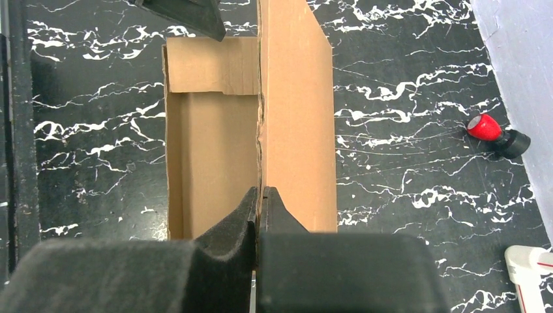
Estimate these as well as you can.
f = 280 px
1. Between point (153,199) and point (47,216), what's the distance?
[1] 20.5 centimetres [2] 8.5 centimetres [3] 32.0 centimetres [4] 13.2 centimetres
4
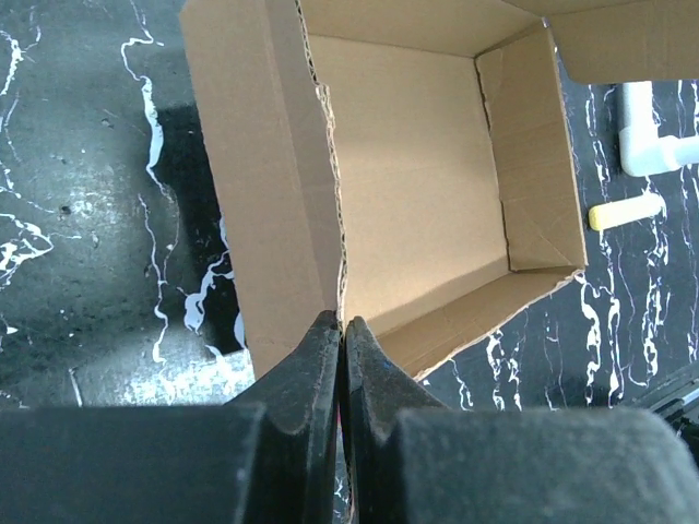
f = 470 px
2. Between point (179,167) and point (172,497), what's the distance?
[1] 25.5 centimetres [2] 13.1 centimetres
1
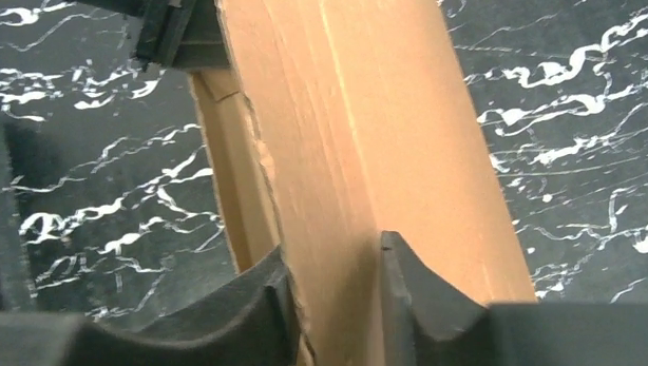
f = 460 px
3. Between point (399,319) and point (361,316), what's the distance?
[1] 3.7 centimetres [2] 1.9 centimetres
1
